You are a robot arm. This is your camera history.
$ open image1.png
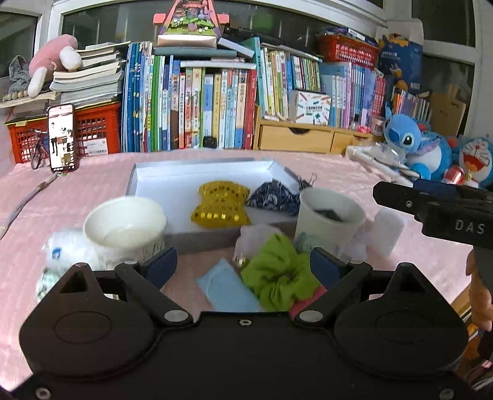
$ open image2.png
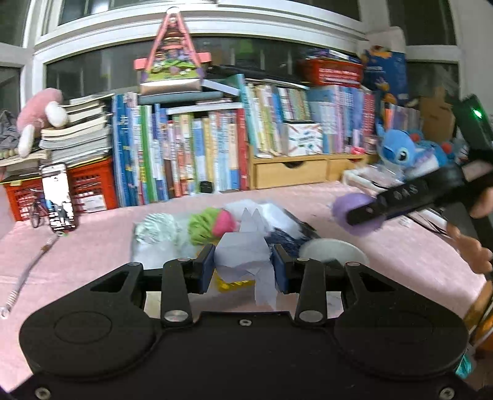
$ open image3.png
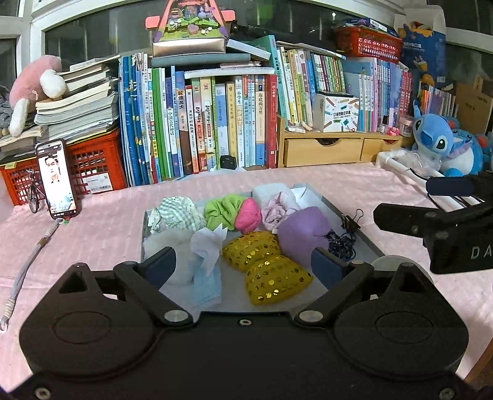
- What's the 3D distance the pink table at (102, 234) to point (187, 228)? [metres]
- 0.171 m
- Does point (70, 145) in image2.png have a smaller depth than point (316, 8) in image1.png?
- Yes
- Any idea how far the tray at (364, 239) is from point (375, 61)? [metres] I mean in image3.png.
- 0.532 m
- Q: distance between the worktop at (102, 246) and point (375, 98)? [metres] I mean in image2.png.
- 0.936 m
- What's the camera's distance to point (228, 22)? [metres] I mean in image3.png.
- 0.459 m
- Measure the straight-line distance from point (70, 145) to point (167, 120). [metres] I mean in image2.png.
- 0.259 m
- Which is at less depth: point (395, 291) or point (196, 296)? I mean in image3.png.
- Point (395, 291)
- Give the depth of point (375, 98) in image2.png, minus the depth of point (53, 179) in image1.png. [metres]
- 0.312 m
